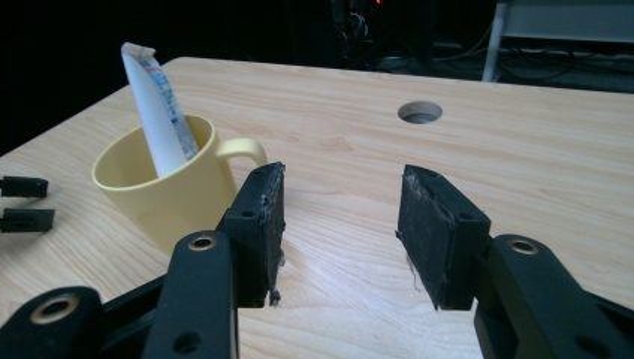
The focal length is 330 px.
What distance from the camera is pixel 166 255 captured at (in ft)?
0.94

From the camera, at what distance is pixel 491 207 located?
26.2 cm

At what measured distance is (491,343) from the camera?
0.07 m

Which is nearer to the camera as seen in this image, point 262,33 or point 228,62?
point 228,62

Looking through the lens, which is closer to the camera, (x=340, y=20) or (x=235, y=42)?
(x=235, y=42)

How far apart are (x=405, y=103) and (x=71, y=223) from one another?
1.308 feet

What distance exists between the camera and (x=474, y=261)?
0.07 m

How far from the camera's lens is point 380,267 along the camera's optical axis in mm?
240

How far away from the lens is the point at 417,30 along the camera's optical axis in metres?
1.51

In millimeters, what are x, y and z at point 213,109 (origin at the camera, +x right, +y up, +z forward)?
(-152, 102, 477)

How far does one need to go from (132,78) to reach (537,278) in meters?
0.23

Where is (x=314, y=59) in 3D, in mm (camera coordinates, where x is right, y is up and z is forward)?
(-7, 547, 1478)

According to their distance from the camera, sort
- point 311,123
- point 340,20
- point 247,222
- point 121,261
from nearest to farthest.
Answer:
point 247,222, point 121,261, point 311,123, point 340,20

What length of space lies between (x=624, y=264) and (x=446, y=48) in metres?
1.96

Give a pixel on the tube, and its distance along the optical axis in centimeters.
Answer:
(159, 108), 21.4 centimeters

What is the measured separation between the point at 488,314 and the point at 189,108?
19.82 inches

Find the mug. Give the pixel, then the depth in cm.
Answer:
(168, 186), 20.6 cm

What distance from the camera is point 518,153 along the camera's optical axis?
0.30 metres

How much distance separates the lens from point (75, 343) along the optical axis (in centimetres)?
4.9
